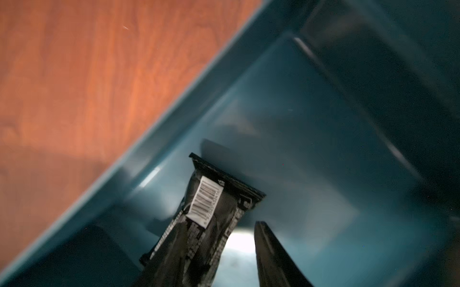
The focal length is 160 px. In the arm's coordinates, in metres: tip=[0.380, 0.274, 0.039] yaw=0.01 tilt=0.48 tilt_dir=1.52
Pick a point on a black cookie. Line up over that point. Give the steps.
Black cookie: at (207, 211)
Where the gripper would land: (225, 233)
Gap right in the image ~ -0.010 m
Gap up in the image ~ 0.013 m
Image right, in the arm's axes = (cos(yaw), sin(yaw)) = (cos(0.01), sin(0.01)) = (1.000, 0.010)
Image up, in the arm's axes = (-sin(yaw), cos(yaw)) = (-0.010, 1.000)
Move = gap right * image right + gap up * image up = -0.010 * (1.000, 0.010) + 0.013 * (-0.010, 1.000) = (-0.010, 0.013) m
Goal = tip + move = (0.380, 0.274) + (-0.010, 0.013) = (0.370, 0.287) m
Distance to move = sqrt((-0.010)**2 + 0.013**2) = 0.016 m
Lined up to begin with (within 0.02 m)? 0.016 < 0.02, so yes
